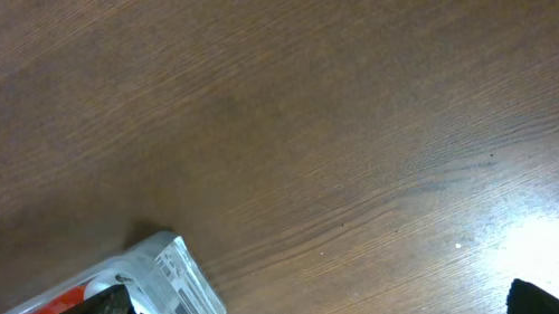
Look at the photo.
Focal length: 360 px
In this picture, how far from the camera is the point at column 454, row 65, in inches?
12.3 inches
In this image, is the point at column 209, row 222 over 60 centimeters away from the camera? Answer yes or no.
No
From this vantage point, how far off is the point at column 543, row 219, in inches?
12.7 inches
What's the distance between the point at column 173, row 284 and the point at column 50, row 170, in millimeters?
174 millimeters
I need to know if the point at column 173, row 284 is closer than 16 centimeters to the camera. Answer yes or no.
No
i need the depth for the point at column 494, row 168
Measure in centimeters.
32.1 centimeters
